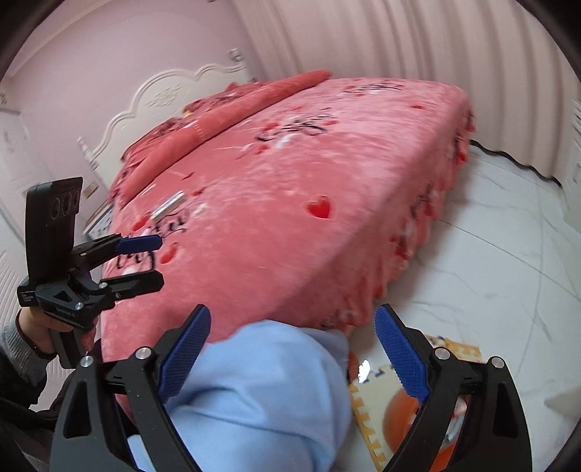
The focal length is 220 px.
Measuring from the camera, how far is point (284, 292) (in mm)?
313

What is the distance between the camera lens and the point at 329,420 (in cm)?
20.7

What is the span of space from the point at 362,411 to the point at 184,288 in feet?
1.744

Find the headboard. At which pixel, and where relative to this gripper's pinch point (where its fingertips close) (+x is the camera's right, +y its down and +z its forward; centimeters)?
(160, 94), offset (-124.5, -150.3, 137.6)

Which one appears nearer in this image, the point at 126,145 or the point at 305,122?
the point at 305,122

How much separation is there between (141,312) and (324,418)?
1.059ft

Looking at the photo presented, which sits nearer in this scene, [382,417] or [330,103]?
[382,417]

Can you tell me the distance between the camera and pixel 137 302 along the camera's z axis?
32.7cm

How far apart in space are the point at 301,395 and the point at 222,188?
18.18 inches

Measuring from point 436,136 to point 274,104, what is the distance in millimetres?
1006

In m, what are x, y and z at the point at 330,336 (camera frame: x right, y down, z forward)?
(0.084, 0.182, 0.431)

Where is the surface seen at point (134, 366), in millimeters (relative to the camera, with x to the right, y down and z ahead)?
(-59, 45, 61)

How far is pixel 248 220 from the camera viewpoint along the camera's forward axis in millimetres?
378

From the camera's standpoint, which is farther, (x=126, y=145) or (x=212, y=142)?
(x=126, y=145)

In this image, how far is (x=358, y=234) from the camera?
36.6 cm

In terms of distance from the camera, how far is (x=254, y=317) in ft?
0.970

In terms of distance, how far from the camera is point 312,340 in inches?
10.70

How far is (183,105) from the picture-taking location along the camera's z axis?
1718 millimetres
